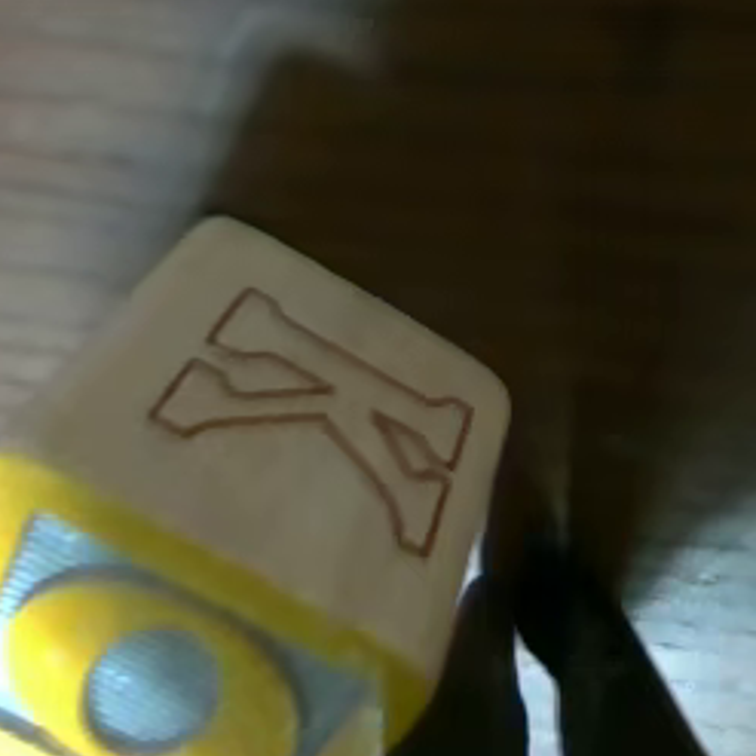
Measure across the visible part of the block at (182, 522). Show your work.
True size ≈ 3.2 cm
Edges: (3, 437), (446, 648)
Size in the image = √((446 − 3)² + (648 − 437)²) = 491 px
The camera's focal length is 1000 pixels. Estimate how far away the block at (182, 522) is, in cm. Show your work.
Depth = focal length × true size / size in the image = 1000 × 3.2 / 491 = 6.5 cm
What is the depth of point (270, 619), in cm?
6.3
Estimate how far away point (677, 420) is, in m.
0.08
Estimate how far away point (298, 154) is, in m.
0.08
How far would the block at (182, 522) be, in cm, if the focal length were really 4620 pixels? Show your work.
Depth = focal length × true size / size in the image = 4620 × 3.2 / 491 = 30.1 cm
